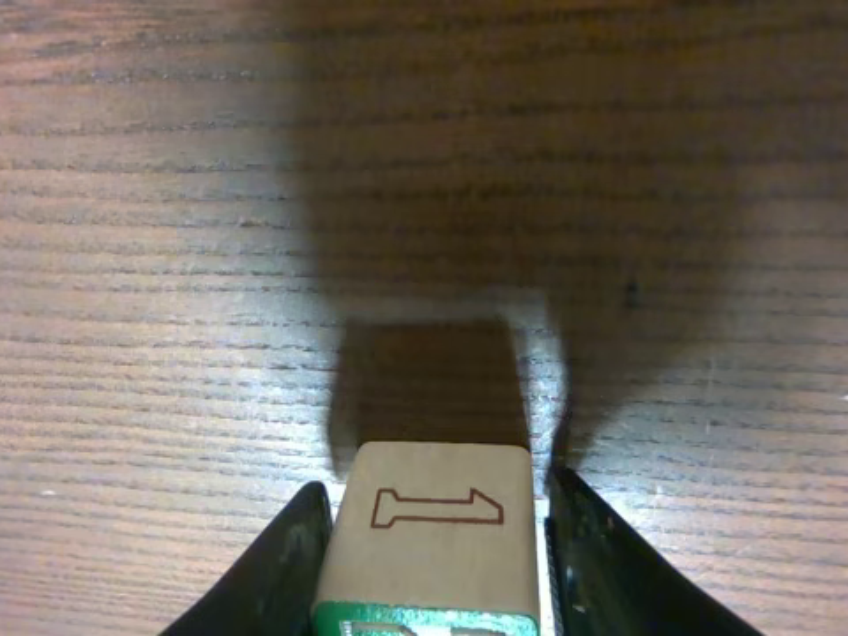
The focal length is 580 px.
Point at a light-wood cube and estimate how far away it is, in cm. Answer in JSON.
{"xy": [428, 573], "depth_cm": 7.6}
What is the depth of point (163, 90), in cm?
7.4
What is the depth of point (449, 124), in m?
0.072
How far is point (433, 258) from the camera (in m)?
0.081
